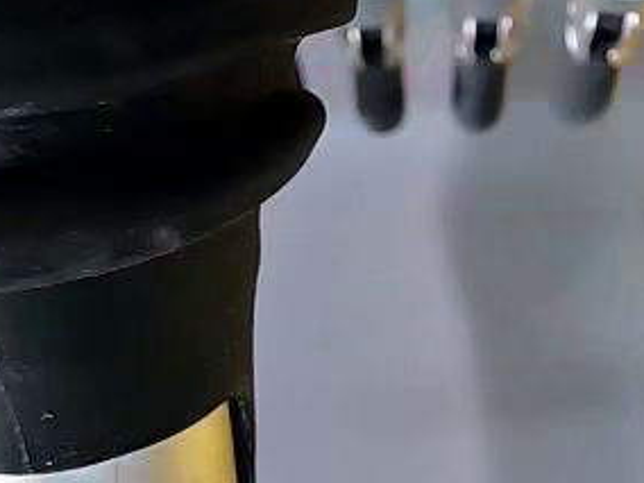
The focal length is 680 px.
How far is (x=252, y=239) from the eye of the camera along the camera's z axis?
8.8 centimetres

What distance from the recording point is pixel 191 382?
81mm

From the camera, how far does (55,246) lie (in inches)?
2.55

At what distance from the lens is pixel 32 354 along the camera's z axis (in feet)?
0.242

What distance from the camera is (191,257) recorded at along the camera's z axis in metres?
0.076

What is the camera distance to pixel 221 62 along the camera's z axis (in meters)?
0.064

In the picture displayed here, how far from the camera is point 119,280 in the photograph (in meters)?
0.073

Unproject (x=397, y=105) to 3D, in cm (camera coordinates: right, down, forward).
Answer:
(2.0, -3.6, 18.0)

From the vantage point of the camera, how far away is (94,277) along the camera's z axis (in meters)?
0.071

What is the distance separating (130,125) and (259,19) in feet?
0.051

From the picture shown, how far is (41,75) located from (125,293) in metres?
0.027

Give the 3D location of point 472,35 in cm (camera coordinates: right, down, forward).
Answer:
(3.8, -5.3, 16.9)

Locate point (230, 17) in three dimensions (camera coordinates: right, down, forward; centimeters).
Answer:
(-0.8, -2.0, 5.9)

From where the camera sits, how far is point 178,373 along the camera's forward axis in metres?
0.080
